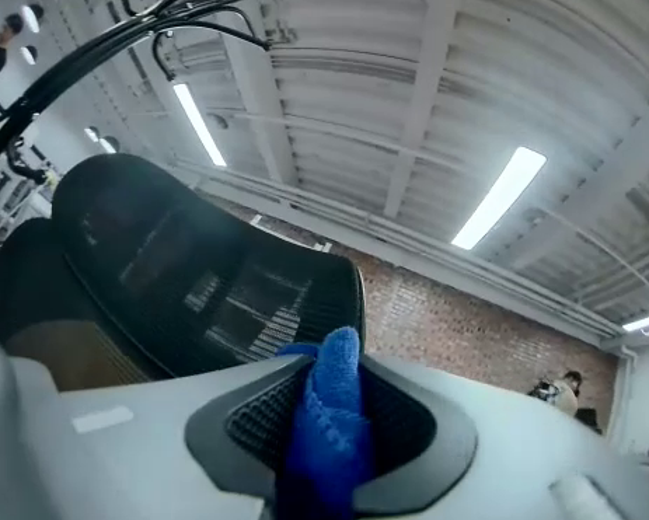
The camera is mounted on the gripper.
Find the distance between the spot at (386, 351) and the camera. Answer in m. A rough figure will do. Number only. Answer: 2.35
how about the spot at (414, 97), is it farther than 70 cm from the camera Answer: Yes.
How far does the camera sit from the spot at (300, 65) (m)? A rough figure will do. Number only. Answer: 1.54
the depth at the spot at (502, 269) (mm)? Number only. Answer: 2109
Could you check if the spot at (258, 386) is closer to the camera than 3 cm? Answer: No.
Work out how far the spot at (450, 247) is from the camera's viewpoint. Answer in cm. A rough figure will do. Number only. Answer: 232
